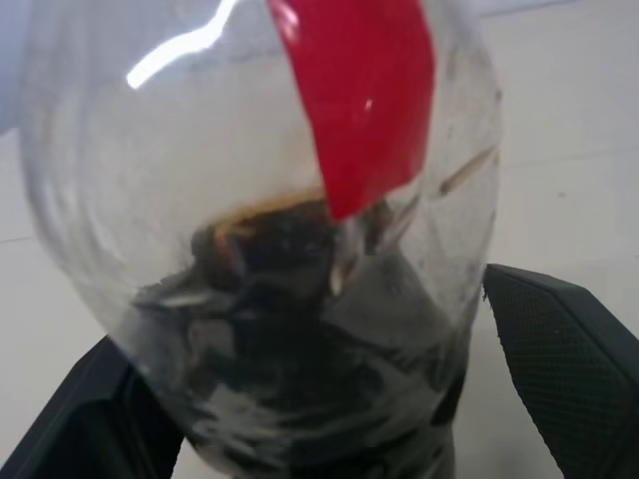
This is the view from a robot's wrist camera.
From the viewpoint of this photo, the spot at [530, 307] is 77 mm away.
Relative to the camera, the spot at [499, 292] is deeper than the spot at [104, 380] by 25 mm.
The distance from the camera to the spot at [139, 432] is 66 mm.
